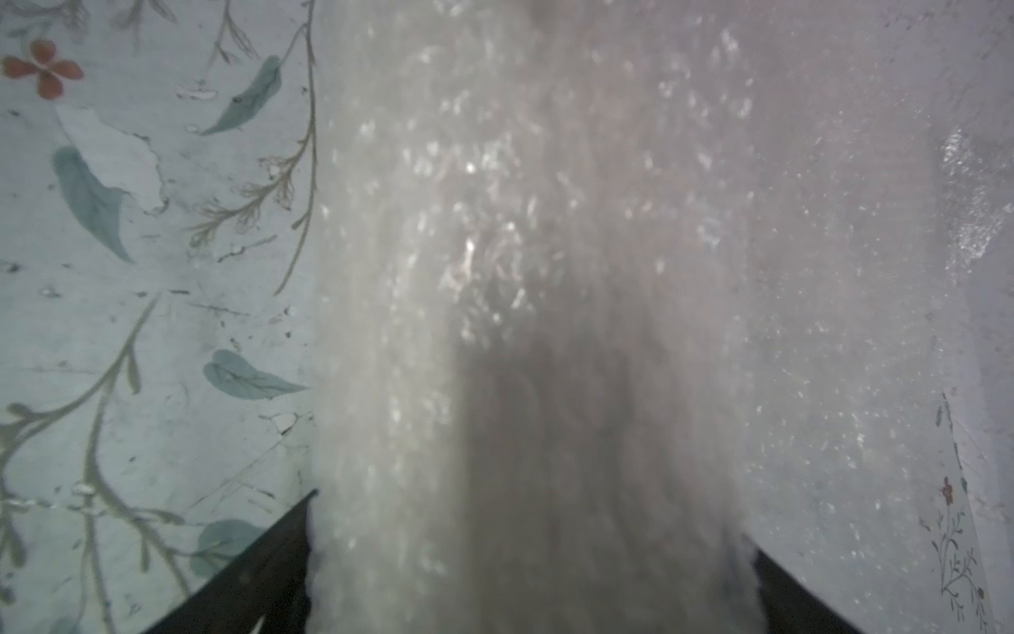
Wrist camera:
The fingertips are 0.034 m off the table.
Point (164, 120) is 0.000 m above the table.
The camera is 0.128 m above the table.
